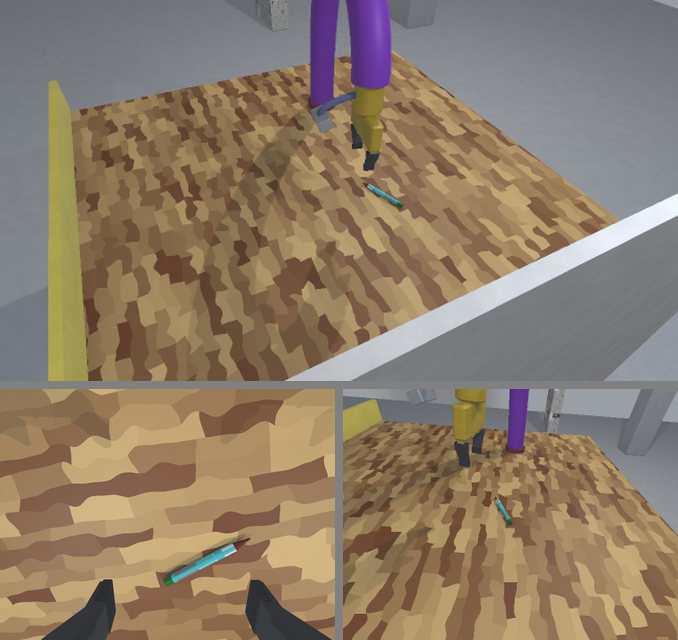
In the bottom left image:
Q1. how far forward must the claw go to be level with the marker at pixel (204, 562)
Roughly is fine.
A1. Roughly 15cm.

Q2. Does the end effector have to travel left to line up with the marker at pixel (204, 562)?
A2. no

